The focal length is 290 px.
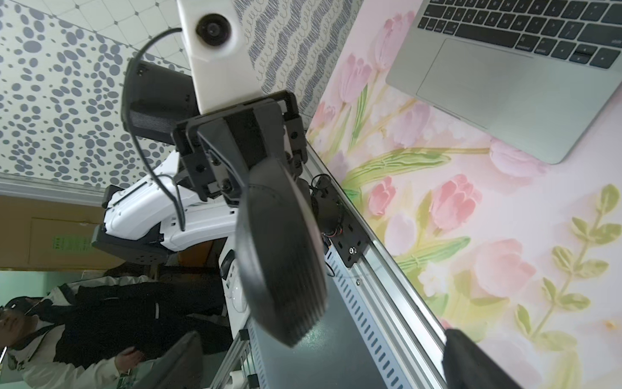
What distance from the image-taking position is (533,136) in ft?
1.007

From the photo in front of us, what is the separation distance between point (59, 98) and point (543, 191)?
808 millimetres

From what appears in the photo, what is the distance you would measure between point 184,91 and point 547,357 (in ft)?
1.422

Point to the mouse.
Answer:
(278,252)

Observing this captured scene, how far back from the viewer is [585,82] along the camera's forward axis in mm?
273

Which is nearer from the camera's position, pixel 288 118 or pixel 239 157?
pixel 239 157

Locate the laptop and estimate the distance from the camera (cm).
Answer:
[526, 80], 31.8 cm

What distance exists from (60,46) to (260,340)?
735mm

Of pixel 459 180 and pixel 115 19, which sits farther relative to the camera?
pixel 115 19

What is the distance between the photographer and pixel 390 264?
0.462 metres

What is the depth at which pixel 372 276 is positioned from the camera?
0.489 m

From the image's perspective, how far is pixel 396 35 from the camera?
51.5 cm

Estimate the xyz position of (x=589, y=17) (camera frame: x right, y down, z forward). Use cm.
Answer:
(28.4, -16.8, 27.5)

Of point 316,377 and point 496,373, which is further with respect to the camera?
point 316,377

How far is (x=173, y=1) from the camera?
547mm

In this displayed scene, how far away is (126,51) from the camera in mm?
565

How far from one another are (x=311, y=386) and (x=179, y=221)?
394mm

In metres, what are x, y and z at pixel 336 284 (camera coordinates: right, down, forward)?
(0.051, 0.162, 0.559)

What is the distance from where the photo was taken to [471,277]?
1.152 ft

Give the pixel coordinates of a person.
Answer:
[61, 332]
